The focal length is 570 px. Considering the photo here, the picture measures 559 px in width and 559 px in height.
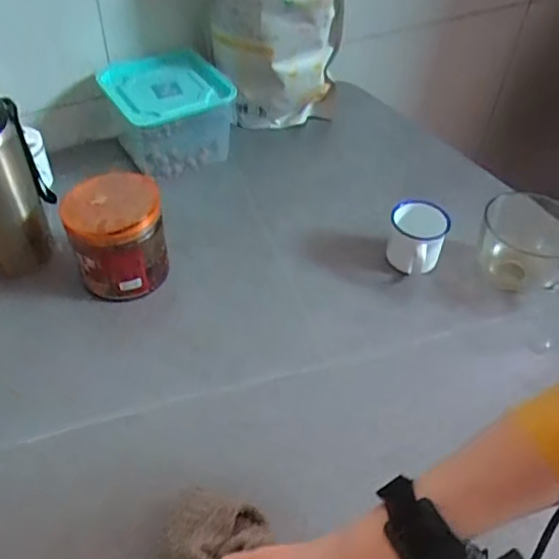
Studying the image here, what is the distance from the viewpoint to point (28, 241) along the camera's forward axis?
24.37 inches

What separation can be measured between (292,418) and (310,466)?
0.159 feet

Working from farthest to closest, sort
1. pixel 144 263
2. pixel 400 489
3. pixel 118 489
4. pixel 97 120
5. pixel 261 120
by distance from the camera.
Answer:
pixel 261 120 → pixel 97 120 → pixel 144 263 → pixel 118 489 → pixel 400 489

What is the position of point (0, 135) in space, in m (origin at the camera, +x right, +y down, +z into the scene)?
(-0.268, -0.138, 0.551)

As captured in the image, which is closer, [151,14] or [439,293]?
[439,293]

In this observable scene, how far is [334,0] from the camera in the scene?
723mm

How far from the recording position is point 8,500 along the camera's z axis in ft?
1.540

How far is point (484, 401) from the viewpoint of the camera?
1.815ft

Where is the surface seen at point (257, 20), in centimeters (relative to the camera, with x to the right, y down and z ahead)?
(-2.7, -31.5, 69.9)

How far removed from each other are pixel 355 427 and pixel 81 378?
0.262 metres

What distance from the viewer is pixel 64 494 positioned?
47.5cm

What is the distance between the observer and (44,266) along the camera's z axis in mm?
641

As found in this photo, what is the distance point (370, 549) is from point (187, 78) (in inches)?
23.66

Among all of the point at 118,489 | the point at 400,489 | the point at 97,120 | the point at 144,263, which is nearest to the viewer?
the point at 400,489

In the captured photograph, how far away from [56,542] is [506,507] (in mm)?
336

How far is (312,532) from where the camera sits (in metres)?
0.464

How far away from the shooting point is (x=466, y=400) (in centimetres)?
55.1

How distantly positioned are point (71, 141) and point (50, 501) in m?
0.485

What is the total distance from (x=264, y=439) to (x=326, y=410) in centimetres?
6.5

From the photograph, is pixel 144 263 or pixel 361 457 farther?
pixel 144 263

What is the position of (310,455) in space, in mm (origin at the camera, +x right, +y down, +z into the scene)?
(27, 154, 500)

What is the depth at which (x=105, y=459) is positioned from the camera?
493 mm

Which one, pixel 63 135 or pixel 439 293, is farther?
pixel 63 135
